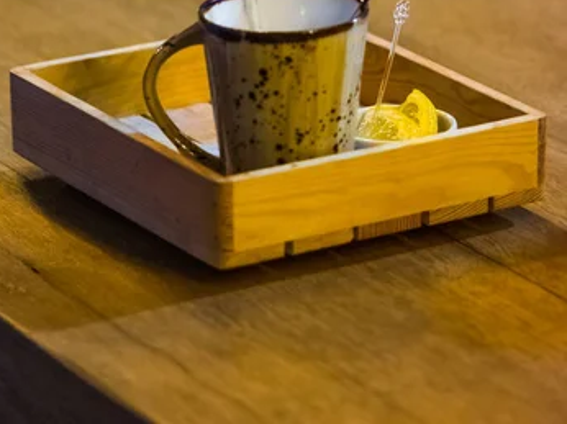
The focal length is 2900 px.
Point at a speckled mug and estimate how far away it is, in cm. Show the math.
Location: (274, 74)
Endpoints: (172, 141), (367, 13)
Apparent size = sqrt((367 - 172)^2 + (141 - 13)^2) = 233 px
Real size: about 11.8 cm
Depth = focal length * real size / apparent size = 2900 * 11.8 / 233 = 146.9 cm
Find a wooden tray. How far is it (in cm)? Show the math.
Location: (282, 198)
Endpoints: (17, 139), (538, 179)
Apparent size = sqrt((538 - 17)^2 + (179 - 139)^2) = 523 px
Real size: about 27.0 cm
Depth = focal length * real size / apparent size = 2900 * 27.0 / 523 = 149.7 cm
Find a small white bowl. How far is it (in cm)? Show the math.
Location: (372, 143)
Endpoints: (356, 135), (456, 121)
Apparent size = sqrt((456 - 356)^2 + (135 - 121)^2) = 101 px
Real size: about 5.4 cm
Depth = focal length * real size / apparent size = 2900 * 5.4 / 101 = 155.0 cm
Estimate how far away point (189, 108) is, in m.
1.627
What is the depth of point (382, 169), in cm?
147.2
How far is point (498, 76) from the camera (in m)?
1.747
